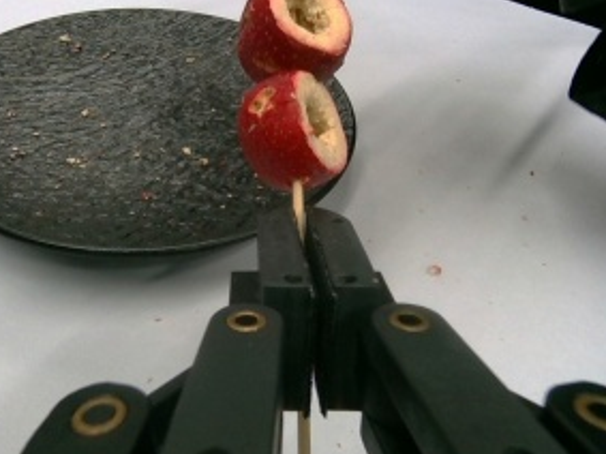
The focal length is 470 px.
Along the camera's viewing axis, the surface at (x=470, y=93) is 0.330 meters out.
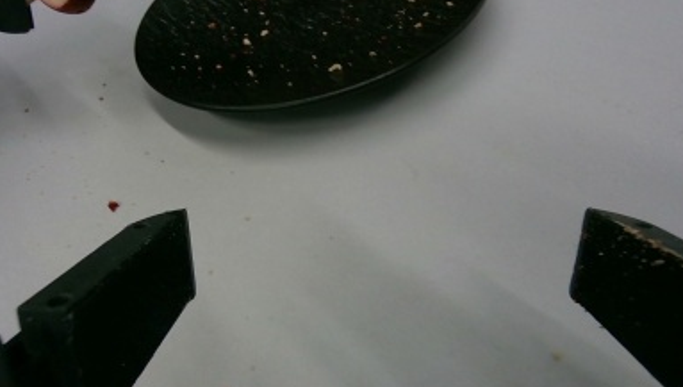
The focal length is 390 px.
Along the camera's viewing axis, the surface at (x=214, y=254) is 0.156 meters out.
